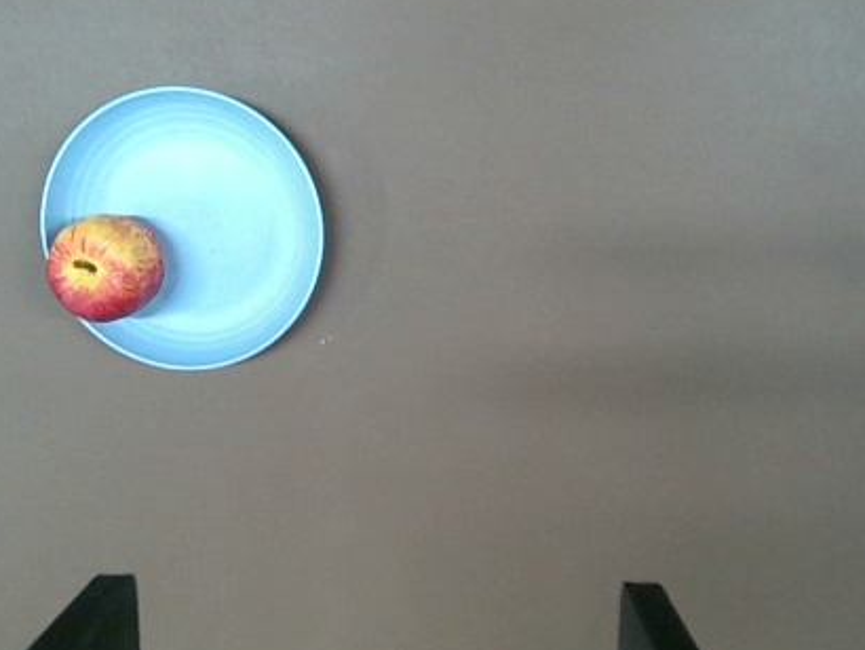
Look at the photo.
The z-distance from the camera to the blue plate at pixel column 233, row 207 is 0.588 m.
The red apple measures 0.075 m across.
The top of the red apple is 0.063 m above the tabletop.
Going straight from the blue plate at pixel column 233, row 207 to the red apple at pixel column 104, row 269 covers 0.100 m.
